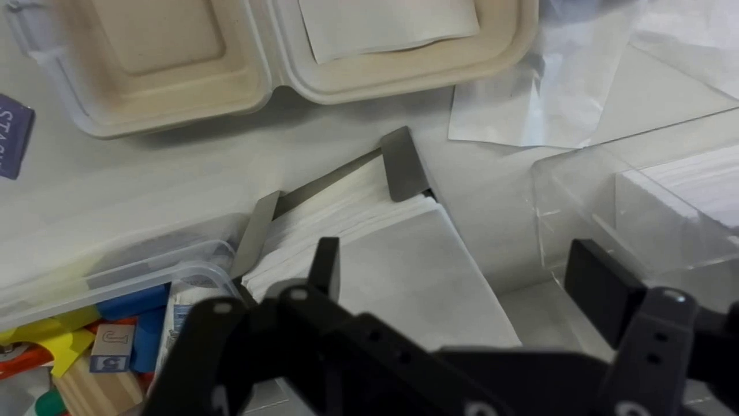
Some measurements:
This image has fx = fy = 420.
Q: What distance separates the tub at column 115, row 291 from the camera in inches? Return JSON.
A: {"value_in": 9.8}
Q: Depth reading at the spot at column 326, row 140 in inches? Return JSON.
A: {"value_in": 13.1}
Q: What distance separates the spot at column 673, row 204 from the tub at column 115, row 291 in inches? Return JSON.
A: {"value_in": 14.5}
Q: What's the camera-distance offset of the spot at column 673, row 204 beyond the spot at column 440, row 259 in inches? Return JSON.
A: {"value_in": 2.3}
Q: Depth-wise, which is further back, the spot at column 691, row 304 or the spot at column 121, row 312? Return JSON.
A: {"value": "spot at column 121, row 312"}
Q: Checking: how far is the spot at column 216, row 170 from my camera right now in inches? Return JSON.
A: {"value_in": 13.3}
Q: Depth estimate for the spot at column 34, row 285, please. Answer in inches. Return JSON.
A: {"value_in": 14.1}
